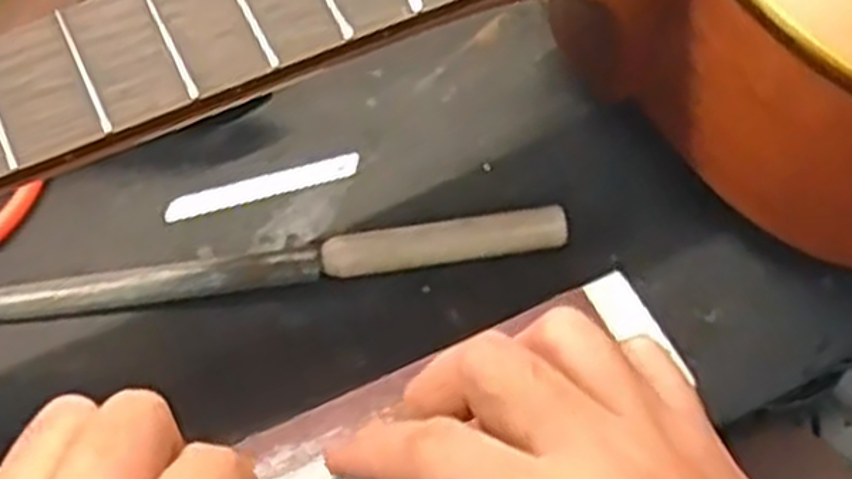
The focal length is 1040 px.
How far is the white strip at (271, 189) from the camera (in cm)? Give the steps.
Edges: (163, 213), (358, 162)
Actual span ≈ 8.3 cm
Apparent span = √((358 - 163)² + (213 - 162)²) = 202 px
Depth = focal length · actual span / apparent span = 1040 · 8.3 / 202 = 42.7 cm
